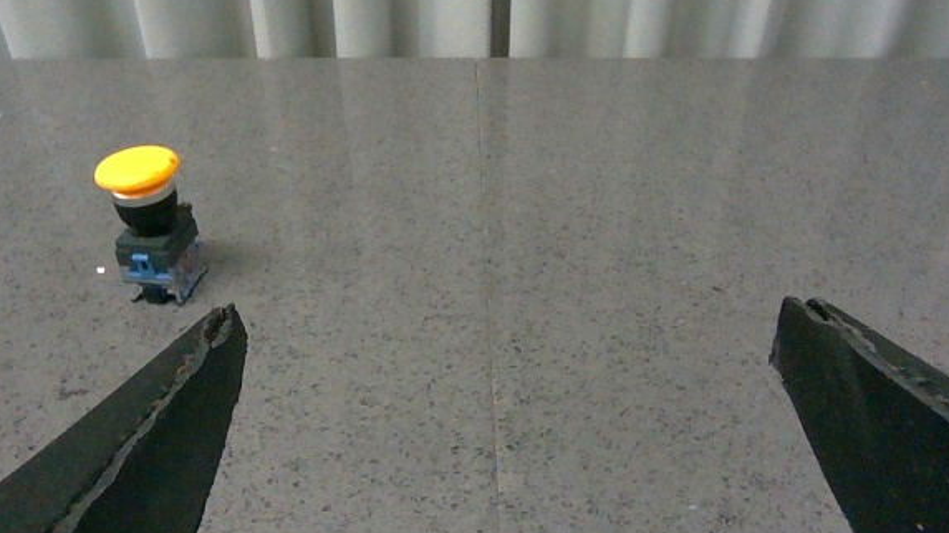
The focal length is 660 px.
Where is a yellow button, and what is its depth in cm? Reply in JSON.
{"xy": [133, 171], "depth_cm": 31.5}
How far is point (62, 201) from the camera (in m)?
0.435
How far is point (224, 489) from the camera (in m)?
0.254
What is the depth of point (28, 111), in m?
0.558
